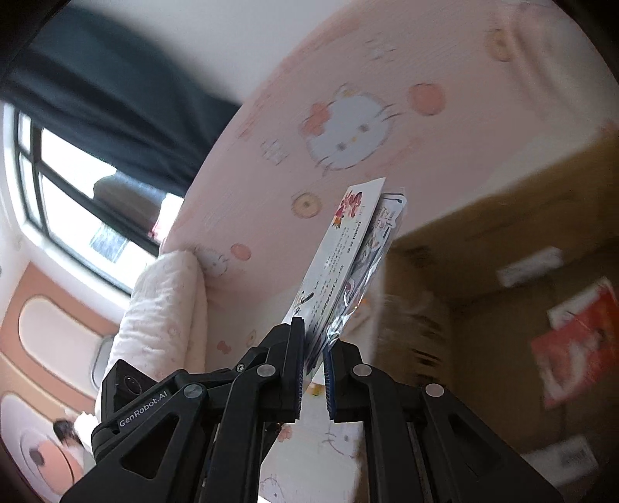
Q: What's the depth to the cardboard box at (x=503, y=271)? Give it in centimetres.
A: 19.5 centimetres
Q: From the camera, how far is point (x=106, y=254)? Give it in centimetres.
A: 122.5 centimetres
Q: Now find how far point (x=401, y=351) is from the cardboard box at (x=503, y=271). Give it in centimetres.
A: 14.5 centimetres
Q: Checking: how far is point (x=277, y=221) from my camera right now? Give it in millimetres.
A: 603 millimetres
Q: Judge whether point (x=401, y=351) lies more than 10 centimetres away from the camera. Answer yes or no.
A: yes
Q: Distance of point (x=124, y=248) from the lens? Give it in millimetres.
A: 1189 millimetres
